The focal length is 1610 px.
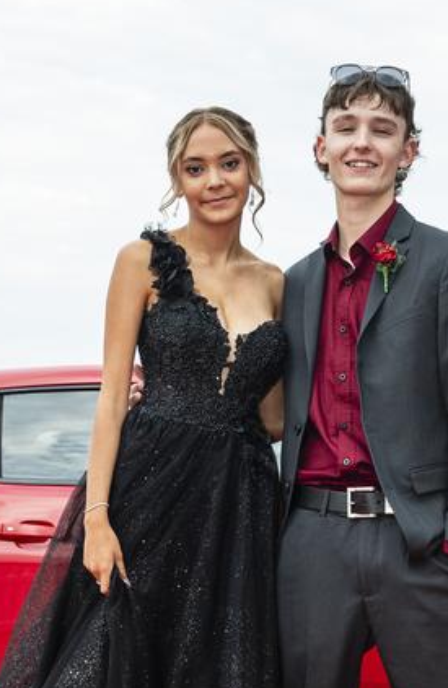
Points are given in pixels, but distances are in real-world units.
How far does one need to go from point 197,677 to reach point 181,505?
1.23ft

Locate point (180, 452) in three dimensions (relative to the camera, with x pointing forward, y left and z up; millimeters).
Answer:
(3503, 95, -237)

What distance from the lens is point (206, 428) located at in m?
3.52

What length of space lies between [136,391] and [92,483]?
0.91ft

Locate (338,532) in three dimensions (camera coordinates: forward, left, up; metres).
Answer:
(3.35, -0.24, -0.39)

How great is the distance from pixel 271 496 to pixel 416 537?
397 mm

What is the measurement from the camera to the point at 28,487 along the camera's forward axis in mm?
4742

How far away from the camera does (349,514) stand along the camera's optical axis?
334cm

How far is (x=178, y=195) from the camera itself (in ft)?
12.1

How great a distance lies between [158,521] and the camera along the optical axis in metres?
3.47

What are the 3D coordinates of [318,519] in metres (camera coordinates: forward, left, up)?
(3.39, -0.20, -0.37)

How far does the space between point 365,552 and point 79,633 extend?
65cm

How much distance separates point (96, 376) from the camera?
16.3 feet

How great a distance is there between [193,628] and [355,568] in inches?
14.7

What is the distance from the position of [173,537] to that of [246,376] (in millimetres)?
385

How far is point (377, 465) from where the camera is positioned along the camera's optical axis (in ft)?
10.8

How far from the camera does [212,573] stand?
3.43 m

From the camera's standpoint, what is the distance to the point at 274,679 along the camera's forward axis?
3383 millimetres
